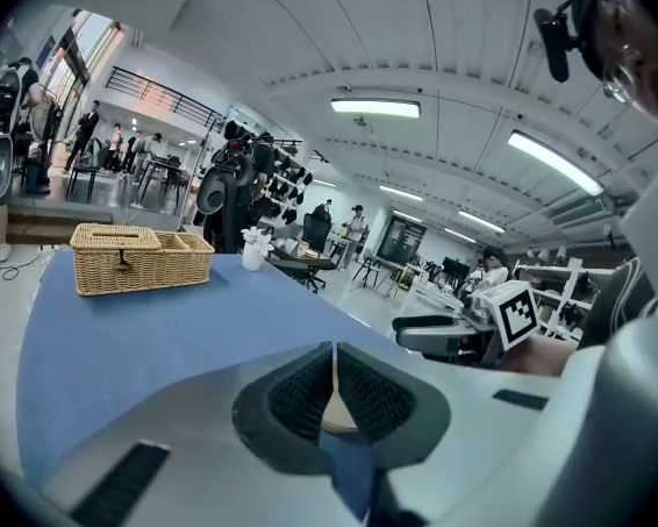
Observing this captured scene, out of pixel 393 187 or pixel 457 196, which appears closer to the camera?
pixel 457 196

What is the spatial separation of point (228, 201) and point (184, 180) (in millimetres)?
3635

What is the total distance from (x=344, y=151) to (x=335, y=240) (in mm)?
2304

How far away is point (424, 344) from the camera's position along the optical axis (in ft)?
0.650

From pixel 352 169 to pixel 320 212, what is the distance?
8.853 feet

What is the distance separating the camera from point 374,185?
14.080 feet

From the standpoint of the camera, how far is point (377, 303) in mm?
3065

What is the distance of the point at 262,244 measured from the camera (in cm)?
54.3

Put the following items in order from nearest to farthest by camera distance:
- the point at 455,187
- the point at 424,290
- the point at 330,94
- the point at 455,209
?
the point at 424,290, the point at 330,94, the point at 455,187, the point at 455,209

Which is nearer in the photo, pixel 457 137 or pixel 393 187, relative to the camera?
pixel 457 137

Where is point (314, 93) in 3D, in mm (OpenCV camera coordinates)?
(-245, -2728, 2119)

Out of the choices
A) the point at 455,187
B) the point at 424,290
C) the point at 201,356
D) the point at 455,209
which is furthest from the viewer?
the point at 455,209

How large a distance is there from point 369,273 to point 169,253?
13.629 ft

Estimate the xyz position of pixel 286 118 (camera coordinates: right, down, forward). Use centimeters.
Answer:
(-84.4, -284.1, 276.6)

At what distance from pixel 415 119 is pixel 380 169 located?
2.204 meters

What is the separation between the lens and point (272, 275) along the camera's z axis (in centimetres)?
63.2

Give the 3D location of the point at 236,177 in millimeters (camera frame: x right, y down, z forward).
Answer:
(-463, -426, 759)

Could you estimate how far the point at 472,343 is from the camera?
179 millimetres

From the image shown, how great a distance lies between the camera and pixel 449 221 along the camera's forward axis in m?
3.963

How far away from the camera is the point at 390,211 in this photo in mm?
4416

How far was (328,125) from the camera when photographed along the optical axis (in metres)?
3.051

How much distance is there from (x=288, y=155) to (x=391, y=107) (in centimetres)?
187.1

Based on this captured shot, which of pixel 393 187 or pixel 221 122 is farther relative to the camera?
pixel 393 187
